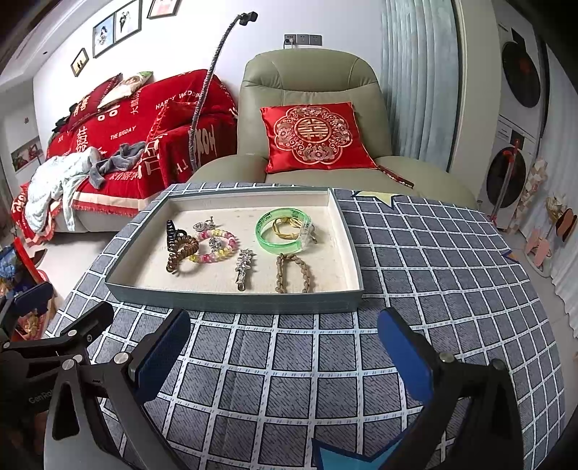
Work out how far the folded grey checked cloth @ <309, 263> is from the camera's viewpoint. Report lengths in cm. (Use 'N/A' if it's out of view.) N/A
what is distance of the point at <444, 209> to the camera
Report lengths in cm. 36.1 cm
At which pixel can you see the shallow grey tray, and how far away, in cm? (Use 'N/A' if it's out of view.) <231, 300>, 19.8 cm
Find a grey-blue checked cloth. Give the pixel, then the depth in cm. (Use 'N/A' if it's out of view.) <434, 271>, 24.5 cm
